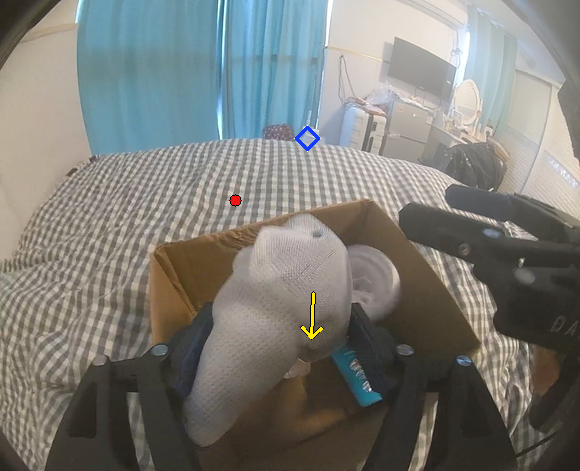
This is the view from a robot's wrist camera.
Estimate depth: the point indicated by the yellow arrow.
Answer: The camera is 0.08 meters from the point indicated by the yellow arrow.
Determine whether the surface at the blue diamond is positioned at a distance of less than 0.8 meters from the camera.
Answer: No
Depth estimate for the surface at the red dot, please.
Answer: It's roughly 0.33 meters from the lens.
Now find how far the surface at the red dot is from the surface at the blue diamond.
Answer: About 1.23 meters.
